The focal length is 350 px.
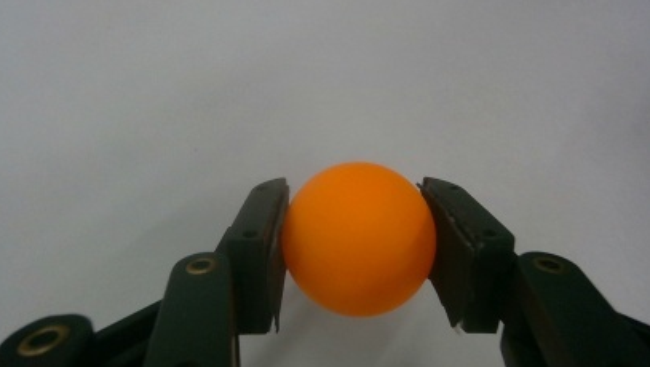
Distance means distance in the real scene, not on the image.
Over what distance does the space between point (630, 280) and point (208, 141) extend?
0.660 feet

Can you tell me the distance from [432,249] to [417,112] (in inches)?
5.01

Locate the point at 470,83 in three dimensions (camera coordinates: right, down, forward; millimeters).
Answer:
(86, -59, 207)

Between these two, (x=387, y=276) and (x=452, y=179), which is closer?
(x=387, y=276)

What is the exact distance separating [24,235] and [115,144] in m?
0.048

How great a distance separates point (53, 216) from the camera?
0.435ft

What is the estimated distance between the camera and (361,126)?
0.178 m

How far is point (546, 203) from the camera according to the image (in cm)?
17.1

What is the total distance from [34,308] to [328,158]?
124 mm

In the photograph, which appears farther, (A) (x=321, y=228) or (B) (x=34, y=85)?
(B) (x=34, y=85)

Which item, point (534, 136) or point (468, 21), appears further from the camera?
point (468, 21)

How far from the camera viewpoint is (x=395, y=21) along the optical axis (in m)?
0.226

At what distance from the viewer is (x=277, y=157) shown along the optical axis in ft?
0.528

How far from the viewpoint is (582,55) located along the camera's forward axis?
23.9 cm

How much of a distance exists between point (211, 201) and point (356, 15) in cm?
15.6

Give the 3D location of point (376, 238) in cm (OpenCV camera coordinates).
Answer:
(1.0, 1.1, 6.7)

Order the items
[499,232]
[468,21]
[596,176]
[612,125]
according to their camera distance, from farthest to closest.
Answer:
[468,21] → [612,125] → [596,176] → [499,232]

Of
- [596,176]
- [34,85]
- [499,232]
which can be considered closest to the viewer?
[499,232]

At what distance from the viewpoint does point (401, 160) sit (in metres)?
0.171

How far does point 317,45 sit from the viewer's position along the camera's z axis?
204 mm

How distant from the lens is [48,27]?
179 millimetres

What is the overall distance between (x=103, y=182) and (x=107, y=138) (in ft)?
0.076

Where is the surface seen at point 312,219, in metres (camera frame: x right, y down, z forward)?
(-0.003, 0.007, 0.071)
